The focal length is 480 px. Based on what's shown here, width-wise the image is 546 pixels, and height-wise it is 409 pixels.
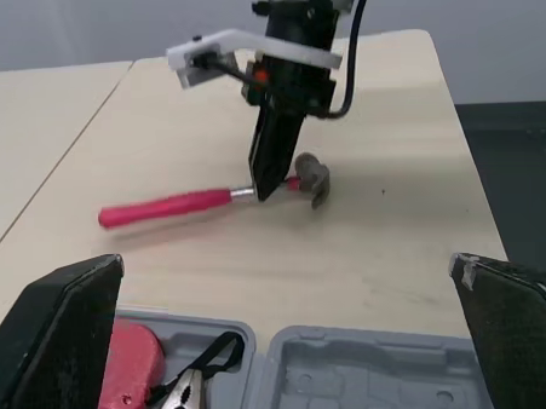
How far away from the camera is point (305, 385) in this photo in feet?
0.826

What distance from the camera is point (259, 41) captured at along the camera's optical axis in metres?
0.308

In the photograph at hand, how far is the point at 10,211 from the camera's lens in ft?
1.396

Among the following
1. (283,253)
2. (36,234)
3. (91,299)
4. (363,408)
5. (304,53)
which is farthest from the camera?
(36,234)

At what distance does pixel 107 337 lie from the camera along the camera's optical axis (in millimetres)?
87

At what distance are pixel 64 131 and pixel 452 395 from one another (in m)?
0.469

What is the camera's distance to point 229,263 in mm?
340

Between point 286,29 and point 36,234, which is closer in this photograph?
point 286,29

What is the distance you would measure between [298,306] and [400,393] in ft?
0.272

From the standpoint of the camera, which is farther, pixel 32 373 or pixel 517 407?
pixel 517 407

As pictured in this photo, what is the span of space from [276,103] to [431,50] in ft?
1.037

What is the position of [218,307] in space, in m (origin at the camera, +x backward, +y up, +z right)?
(-0.309, -0.067, -0.035)

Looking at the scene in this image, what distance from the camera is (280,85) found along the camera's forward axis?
314 millimetres

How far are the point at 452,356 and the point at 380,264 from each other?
0.087m

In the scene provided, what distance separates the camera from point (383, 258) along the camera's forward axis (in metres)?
0.328

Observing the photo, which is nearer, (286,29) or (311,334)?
(311,334)

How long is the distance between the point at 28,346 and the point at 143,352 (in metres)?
0.219

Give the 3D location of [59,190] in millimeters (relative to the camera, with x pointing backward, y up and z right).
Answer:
(-440, 13, -198)

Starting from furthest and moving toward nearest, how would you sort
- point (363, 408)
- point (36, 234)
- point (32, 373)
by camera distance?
1. point (36, 234)
2. point (363, 408)
3. point (32, 373)

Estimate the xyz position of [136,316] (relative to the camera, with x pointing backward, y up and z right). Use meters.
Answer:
(-0.288, -0.068, -0.083)

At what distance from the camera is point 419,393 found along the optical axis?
24.4cm

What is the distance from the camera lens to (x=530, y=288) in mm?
78

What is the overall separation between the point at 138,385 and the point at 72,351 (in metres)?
0.200
